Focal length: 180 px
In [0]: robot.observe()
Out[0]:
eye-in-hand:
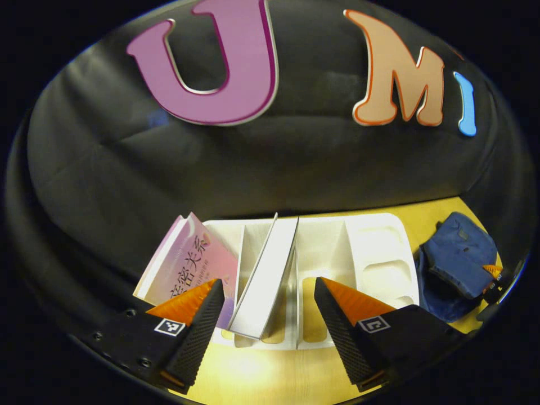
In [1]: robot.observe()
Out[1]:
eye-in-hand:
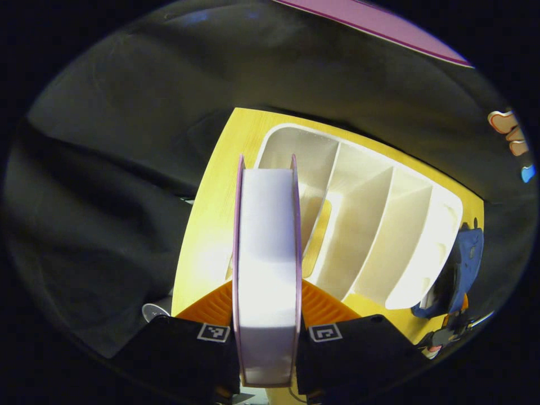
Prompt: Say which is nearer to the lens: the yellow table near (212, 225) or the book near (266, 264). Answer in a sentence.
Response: Between the yellow table near (212, 225) and the book near (266, 264), the one more in the foreground is the book.

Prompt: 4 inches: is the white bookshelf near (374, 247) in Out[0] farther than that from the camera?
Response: Yes

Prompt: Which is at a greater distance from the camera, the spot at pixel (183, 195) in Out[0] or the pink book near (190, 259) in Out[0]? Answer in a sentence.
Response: When the spot at pixel (183, 195) in Out[0] and the pink book near (190, 259) in Out[0] are compared by camera distance, the farther is the spot at pixel (183, 195) in Out[0].

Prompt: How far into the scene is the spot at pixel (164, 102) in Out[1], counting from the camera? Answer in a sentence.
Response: As far as I can tell, the spot at pixel (164, 102) in Out[1] is 10.0 inches from the camera.

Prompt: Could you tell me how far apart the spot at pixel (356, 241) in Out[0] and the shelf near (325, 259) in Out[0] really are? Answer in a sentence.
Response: The distance from the spot at pixel (356, 241) in Out[0] to the shelf near (325, 259) in Out[0] is 5.0 inches.

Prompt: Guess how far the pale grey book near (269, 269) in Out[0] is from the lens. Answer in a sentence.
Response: The image puts the pale grey book near (269, 269) in Out[0] at a depth of 6.1 inches.

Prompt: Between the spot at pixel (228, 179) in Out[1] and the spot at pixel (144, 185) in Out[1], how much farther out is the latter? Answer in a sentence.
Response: The spot at pixel (144, 185) in Out[1] is farther from the camera than the spot at pixel (228, 179) in Out[1] by 3.7 inches.

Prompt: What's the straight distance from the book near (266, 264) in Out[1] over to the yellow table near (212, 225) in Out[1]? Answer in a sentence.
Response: The yellow table near (212, 225) in Out[1] lies at a distance from the book near (266, 264) in Out[1] of about 10.1 inches.

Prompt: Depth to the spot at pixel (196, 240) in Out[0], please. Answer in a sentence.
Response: Looking through the camera, the spot at pixel (196, 240) in Out[0] is about 9.0 inches away.

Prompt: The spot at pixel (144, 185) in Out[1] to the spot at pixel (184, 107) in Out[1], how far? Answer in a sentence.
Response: A straight line from the spot at pixel (144, 185) in Out[1] to the spot at pixel (184, 107) in Out[1] would be 11.9 inches long.

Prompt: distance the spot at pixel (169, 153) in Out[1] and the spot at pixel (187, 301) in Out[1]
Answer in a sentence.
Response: The 3D distance between the spot at pixel (169, 153) in Out[1] and the spot at pixel (187, 301) in Out[1] comes to 16.4 inches.

